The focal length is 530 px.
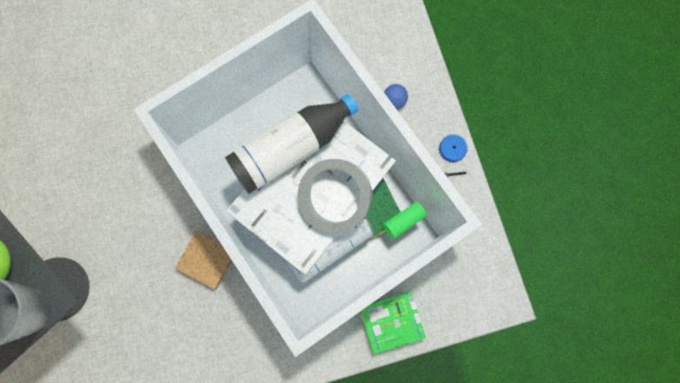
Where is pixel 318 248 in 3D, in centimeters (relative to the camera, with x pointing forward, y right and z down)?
(76.5, -3.1, 8.2)

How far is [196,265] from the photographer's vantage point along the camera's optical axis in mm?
834

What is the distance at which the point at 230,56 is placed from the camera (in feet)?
2.455

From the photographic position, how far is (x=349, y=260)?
0.865 metres

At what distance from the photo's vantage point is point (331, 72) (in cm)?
86.2

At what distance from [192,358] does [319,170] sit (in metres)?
0.365

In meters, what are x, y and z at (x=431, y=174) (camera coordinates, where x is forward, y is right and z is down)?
(0.732, 0.125, -0.023)

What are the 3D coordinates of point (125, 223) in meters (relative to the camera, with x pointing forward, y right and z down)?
(0.863, -0.353, 0.053)

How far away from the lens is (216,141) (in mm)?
895

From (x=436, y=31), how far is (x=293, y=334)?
5.219 feet

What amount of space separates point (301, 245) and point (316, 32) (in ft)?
1.055

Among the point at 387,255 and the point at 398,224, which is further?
the point at 387,255

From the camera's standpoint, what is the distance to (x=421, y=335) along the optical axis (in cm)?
82.0

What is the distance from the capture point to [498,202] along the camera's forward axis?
6.164ft

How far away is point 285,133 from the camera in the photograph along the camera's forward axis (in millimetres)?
732

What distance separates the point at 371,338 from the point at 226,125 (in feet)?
1.391

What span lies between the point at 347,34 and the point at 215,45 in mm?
234

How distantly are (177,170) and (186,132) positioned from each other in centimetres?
17.0

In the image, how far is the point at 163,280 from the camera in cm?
84.8
